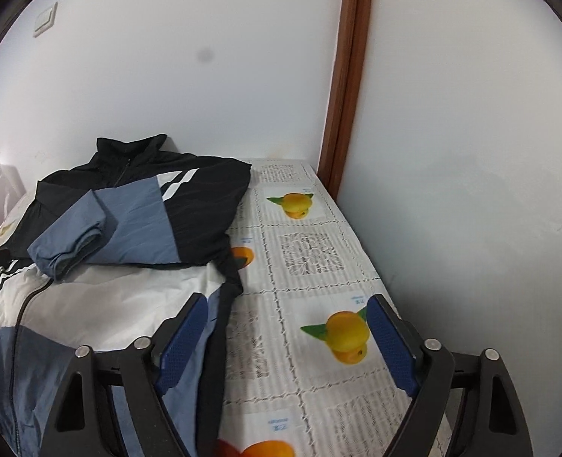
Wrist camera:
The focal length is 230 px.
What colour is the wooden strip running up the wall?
Reddish brown
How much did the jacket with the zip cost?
The photo doesn't show a price, so I can't tell what the jacket cost.
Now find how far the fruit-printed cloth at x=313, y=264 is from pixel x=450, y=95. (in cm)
30.3 centimeters.
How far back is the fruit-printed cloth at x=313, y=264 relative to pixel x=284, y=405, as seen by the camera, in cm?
14.0 centimeters.
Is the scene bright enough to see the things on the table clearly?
Yes, the scene is well lit and the things on the table are easy to make out.
